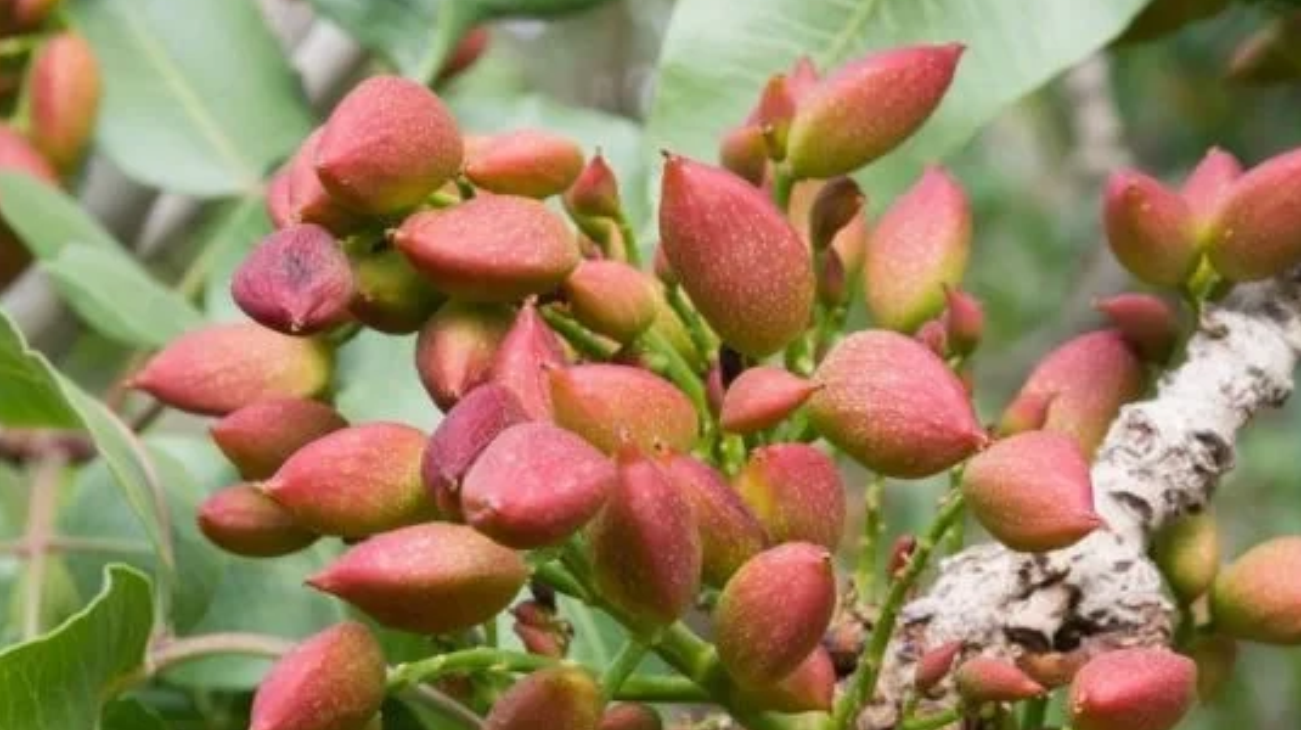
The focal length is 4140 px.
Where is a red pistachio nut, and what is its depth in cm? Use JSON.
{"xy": [426, 580], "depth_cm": 41.3}
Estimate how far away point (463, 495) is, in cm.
41.2
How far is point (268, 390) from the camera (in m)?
0.463
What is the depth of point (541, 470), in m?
0.409
